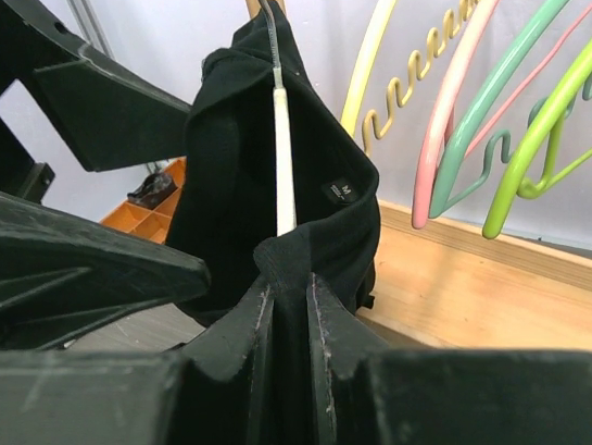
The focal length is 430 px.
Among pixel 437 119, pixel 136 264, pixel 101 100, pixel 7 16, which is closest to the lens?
pixel 136 264

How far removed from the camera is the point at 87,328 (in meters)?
0.140

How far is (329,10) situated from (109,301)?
62.6cm

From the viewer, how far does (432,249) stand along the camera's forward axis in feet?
2.352

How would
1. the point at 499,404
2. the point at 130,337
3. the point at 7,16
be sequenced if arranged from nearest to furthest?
the point at 499,404 → the point at 7,16 → the point at 130,337

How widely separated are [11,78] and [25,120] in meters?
0.753

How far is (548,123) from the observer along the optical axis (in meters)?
0.224

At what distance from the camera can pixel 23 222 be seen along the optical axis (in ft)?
0.387

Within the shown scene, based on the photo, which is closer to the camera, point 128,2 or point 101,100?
point 101,100

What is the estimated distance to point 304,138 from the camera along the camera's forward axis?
0.202m

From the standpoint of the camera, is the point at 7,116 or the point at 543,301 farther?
the point at 7,116

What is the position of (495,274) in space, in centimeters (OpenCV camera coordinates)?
(31.2, 8.1, 65.9)

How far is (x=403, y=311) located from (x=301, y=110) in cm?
50.3

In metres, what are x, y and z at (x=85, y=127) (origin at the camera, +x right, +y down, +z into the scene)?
(-0.096, -0.043, 0.194)

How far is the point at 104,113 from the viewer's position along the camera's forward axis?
18.9 cm

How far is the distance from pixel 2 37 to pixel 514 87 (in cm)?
61.6

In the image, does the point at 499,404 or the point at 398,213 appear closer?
the point at 499,404

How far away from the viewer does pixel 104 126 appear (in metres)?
0.193

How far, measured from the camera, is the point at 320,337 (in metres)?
0.088

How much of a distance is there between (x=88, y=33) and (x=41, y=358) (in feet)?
3.282

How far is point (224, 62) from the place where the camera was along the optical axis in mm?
198

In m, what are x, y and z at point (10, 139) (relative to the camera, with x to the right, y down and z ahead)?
(-0.126, -0.036, 0.187)

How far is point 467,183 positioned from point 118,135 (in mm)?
656
